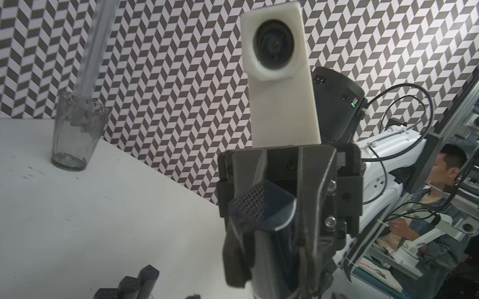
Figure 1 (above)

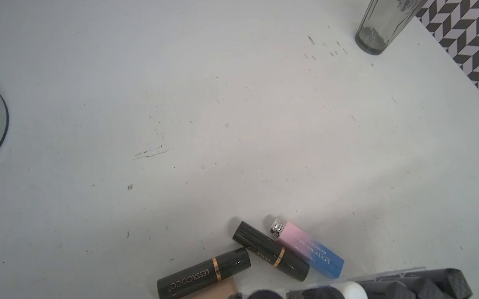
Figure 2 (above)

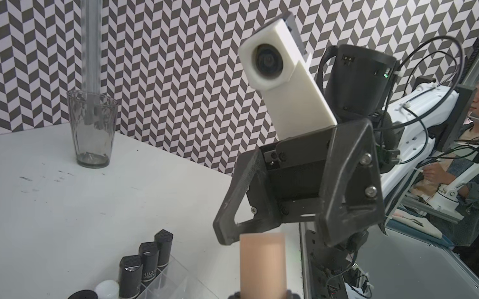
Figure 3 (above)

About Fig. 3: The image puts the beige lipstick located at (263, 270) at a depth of 84 mm.
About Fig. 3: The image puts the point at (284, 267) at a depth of 88 mm.
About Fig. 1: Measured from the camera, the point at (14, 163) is 459 mm away.
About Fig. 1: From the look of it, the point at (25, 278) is 278 mm from the camera.
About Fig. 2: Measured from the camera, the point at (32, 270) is 189 mm away.
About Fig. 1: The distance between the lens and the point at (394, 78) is 606 mm.
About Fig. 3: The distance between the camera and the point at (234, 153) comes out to 730 mm.
